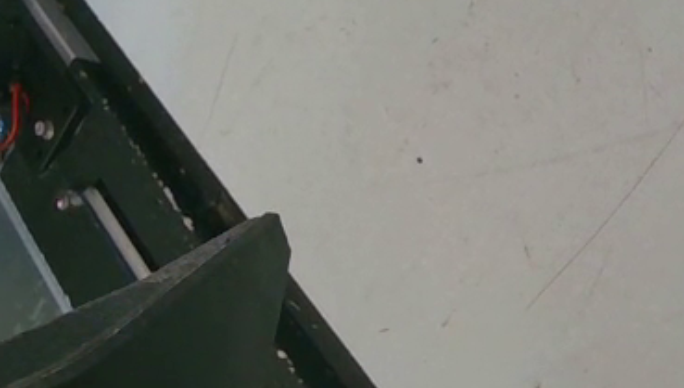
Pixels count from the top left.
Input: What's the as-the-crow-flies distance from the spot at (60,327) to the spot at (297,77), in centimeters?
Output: 39.1 cm
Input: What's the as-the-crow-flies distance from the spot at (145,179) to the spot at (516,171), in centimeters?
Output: 27.7 cm
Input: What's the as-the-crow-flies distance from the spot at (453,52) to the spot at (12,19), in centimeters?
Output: 39.0 cm
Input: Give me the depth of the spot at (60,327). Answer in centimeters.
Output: 10.3 cm
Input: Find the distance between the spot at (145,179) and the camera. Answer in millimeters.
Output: 565 mm
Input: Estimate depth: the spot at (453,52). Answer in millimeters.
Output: 413 mm
